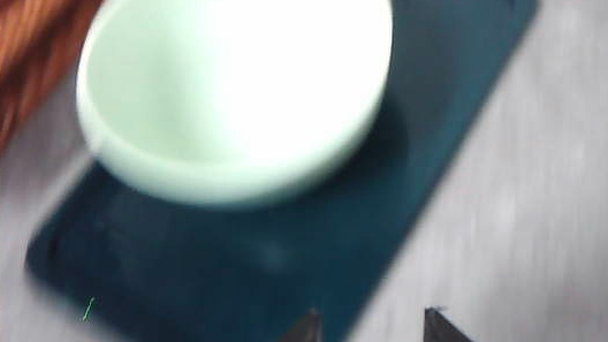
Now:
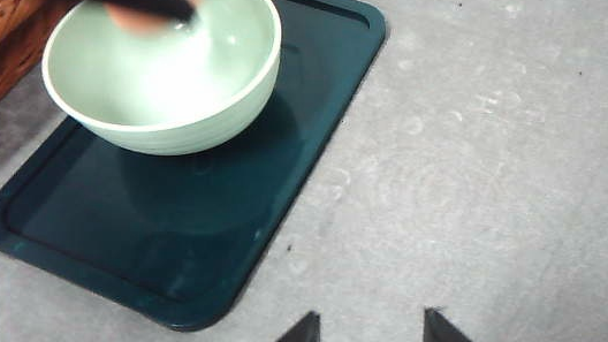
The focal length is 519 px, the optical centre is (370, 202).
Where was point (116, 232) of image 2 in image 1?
[178, 283]
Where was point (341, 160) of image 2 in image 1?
[461, 196]
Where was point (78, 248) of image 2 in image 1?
[134, 301]
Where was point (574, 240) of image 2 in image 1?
out of view
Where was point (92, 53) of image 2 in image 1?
[146, 44]
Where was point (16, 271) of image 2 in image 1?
[66, 322]
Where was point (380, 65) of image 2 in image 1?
[527, 48]
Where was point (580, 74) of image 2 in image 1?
out of view
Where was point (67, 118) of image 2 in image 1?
hidden
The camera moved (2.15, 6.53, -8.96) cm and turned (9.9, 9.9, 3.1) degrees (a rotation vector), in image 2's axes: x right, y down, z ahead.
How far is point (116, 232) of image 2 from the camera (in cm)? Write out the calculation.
Match in image 1: (178, 283)
Lens distortion: small
With the camera's turn undone = (178, 283) rotated by (-9.9, -9.9, -3.1) degrees = (63, 405)
Disparity in y = 405 − 232 = 173 px
Pixels from centre = 405 − 202 = 203 px
Depth = (focal length × move down − pixels from centre × move ahead) ÷ disparity = (519 × 6.53 − 203 × (-8.96)) ÷ 173 = (3389.07 − (-1818.88)) ÷ 173 = 5207.95 ÷ 173 = 30.1 cm
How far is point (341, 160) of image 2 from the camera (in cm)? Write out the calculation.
Match in image 1: (461, 196)
Lens distortion: small
With the camera's turn undone = (461, 196) rotated by (-9.9, -9.9, -3.1) degrees = (373, 283)
Disparity in y = 283 − 160 = 123 px
Pixels from centre = 283 − 202 = 81 px
Depth = (focal length × move down − pixels from centre × move ahead) ÷ disparity = (519 × 6.53 − 81 × (-8.96)) ÷ 123 = (3389.07 − (-725.76)) ÷ 123 = 4114.83 ÷ 123 = 33.5 cm
